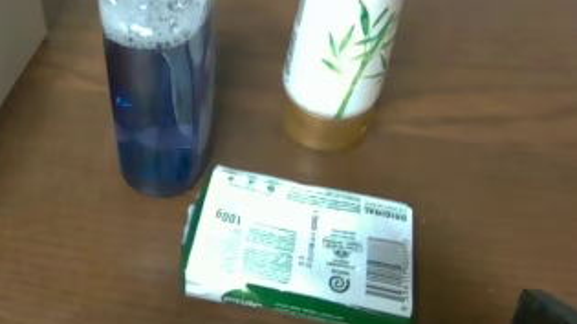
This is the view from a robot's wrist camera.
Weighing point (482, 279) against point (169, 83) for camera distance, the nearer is point (169, 83).
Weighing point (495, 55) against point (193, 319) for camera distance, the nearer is point (193, 319).
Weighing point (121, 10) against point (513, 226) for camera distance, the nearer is point (121, 10).
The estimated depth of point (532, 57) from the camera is 381 millimetres.
